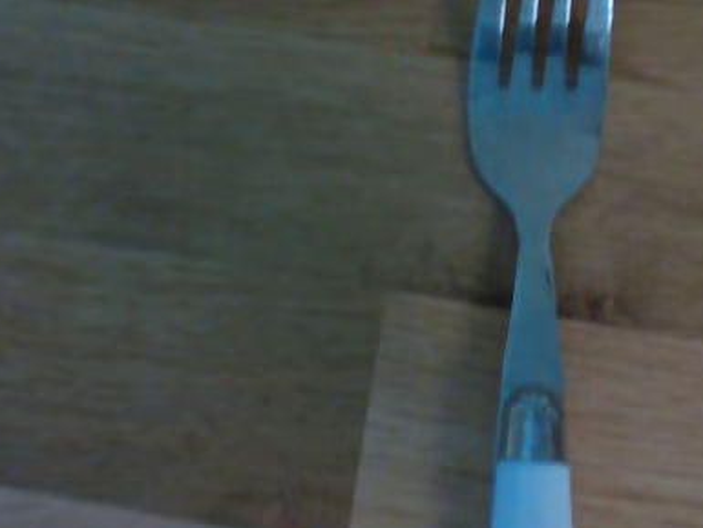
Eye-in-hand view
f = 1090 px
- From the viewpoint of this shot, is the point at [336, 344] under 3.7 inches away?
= no
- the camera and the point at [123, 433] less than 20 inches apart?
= yes
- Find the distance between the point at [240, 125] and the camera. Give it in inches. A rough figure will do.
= 9
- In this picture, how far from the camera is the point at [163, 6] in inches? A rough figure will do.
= 9
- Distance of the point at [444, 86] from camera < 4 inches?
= no
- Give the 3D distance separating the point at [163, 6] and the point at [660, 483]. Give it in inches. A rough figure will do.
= 6
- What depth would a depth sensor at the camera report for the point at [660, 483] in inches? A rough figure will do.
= 8
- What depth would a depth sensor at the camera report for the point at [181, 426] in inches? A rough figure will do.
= 9
